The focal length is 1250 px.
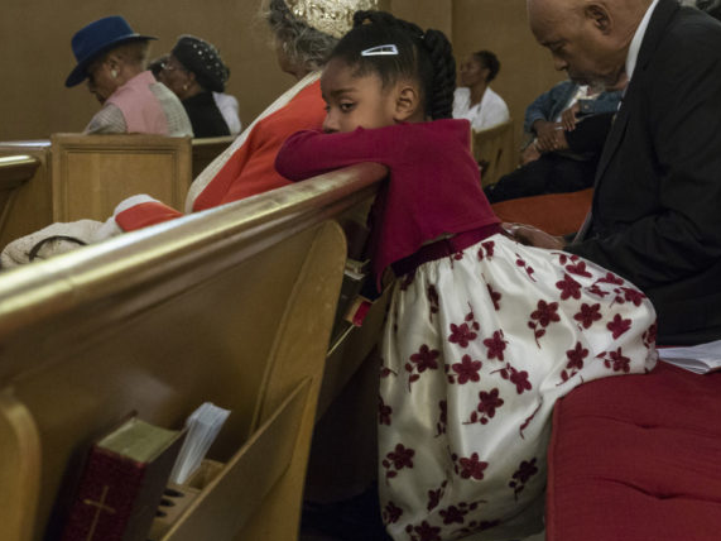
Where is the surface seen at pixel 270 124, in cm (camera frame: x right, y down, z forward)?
(-19, -32, 273)

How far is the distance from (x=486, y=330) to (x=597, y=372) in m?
0.28

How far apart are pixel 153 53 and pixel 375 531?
862 centimetres

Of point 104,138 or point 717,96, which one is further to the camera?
point 104,138

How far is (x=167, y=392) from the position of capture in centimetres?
139

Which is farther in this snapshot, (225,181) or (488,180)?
(488,180)

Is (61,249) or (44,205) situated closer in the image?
(61,249)

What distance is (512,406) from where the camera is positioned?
2.25m

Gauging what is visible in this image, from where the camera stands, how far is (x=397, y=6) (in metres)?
10.3

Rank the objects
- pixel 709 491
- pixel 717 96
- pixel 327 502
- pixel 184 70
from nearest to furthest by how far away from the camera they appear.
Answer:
pixel 709 491, pixel 717 96, pixel 327 502, pixel 184 70

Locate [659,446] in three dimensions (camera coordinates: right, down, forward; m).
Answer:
(0.48, 0.28, 1.97)

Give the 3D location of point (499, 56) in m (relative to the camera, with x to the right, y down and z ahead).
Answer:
(1.17, -1.80, 10.50)

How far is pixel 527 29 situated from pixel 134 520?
9.65m

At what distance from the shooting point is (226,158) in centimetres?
288

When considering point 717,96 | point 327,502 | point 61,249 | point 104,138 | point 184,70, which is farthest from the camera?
point 184,70

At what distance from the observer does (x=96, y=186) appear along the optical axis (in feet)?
14.8

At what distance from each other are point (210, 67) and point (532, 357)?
490 centimetres

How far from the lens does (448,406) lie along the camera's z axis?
7.33 ft

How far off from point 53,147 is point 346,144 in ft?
8.22

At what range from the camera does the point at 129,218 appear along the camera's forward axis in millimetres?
2071

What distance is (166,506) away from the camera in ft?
4.77

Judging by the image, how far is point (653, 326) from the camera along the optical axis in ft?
8.01

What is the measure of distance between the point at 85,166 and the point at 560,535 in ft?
10.6
